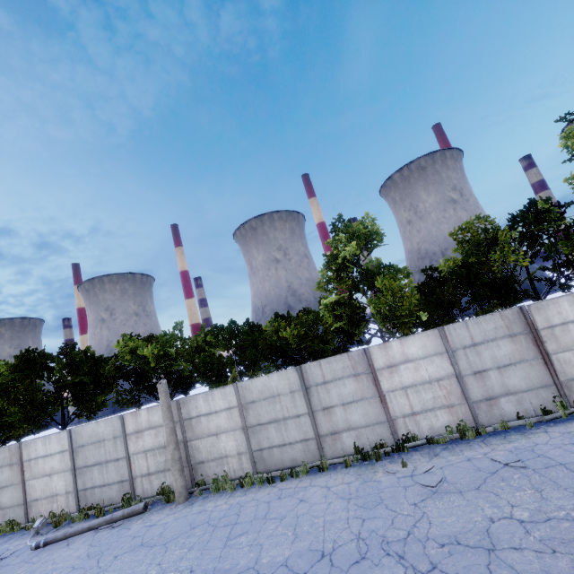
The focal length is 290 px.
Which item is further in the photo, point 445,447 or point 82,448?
point 82,448

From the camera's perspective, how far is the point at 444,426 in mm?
10539

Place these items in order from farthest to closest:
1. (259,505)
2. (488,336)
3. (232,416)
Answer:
(232,416) > (488,336) > (259,505)

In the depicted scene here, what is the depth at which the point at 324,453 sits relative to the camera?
10.6 metres

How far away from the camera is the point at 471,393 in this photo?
34.4 ft

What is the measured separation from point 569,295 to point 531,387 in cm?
347

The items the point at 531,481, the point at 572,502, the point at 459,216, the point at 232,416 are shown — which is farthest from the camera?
the point at 459,216

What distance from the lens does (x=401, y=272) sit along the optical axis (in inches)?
548

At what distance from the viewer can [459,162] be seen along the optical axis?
7981cm

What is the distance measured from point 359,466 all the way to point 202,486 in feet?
22.1

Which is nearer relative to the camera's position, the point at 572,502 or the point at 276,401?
the point at 572,502

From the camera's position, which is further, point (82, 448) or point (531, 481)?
point (82, 448)

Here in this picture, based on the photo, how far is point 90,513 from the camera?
12648 mm

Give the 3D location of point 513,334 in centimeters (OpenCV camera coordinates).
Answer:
(825, 172, 1046)

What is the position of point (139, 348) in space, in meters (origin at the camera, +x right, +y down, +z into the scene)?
(-9.38, 3.91, 18.25)

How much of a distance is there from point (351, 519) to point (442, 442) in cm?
461

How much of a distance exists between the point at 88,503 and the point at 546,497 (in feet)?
56.6

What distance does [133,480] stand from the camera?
42.4 ft

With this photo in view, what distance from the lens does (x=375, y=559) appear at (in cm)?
592

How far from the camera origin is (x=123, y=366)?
19.7 m

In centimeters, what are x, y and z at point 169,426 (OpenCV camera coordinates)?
(-482, 569, 1172)

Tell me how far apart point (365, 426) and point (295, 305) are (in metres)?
66.9

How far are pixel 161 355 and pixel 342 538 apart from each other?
52.4 ft
